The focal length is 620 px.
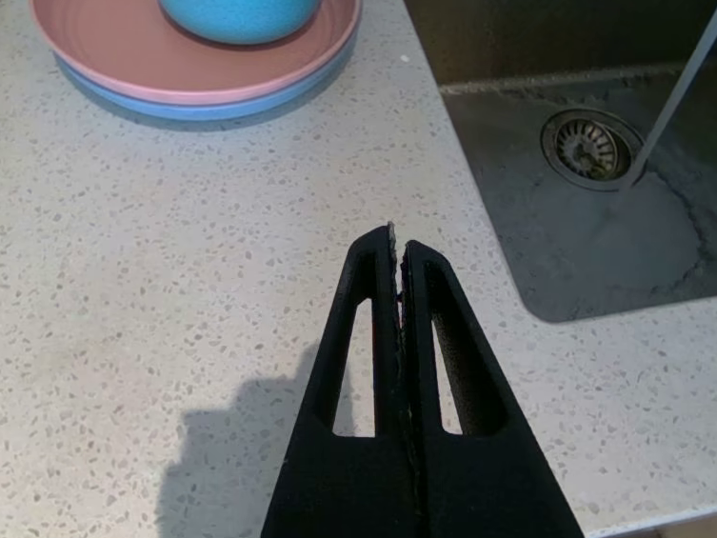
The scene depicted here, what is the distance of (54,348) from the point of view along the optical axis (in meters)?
0.258

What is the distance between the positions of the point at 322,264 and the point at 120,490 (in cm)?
12.9

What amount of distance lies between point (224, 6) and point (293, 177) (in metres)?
0.105

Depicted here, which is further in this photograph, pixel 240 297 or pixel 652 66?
pixel 652 66

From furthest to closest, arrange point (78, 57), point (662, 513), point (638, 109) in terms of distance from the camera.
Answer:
point (638, 109)
point (78, 57)
point (662, 513)

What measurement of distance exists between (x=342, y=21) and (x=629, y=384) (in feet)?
0.823

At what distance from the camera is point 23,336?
0.260m

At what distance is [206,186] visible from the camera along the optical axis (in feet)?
1.025

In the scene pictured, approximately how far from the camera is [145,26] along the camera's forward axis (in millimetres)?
367

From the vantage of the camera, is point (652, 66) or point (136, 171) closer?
point (136, 171)

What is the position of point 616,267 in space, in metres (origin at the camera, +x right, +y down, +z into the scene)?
(0.239, -0.001, 0.584)

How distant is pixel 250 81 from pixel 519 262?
0.326 meters

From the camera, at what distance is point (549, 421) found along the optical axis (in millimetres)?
263

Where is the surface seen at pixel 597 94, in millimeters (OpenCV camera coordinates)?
(268, -194, 711)

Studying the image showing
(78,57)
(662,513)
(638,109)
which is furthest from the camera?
(638,109)

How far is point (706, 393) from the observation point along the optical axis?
0.279 metres

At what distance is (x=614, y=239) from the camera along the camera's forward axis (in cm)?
60.1

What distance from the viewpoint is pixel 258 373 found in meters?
0.261

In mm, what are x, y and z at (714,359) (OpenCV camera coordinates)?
(163, 42, 289)

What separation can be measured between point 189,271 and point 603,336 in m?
0.192

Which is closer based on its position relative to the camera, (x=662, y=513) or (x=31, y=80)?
(x=662, y=513)

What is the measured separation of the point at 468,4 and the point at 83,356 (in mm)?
522

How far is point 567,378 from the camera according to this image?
275mm
